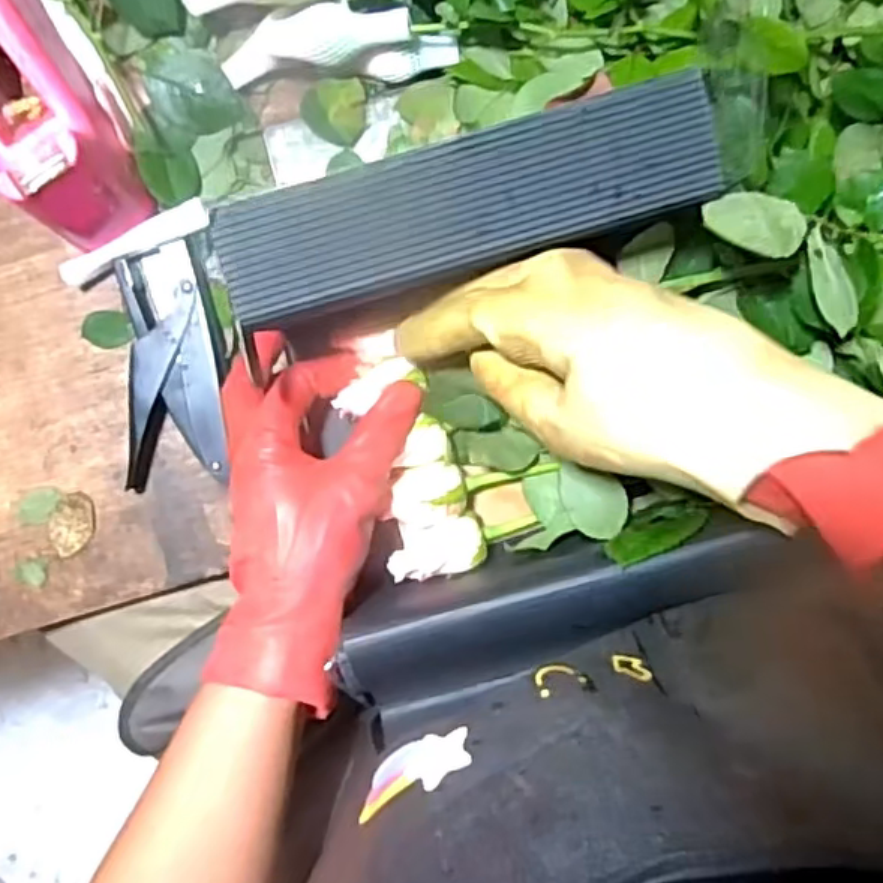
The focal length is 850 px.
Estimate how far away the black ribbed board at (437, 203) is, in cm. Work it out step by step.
Endpoints: (222, 282), (718, 138)
Real size ≈ 21.6 cm
Size in the image = √((718 − 222)² + (282 − 138)²) = 516 px
Distance = focal length × real size ÷ size in the image = 850 × 21.6 ÷ 516 = 35.6 cm
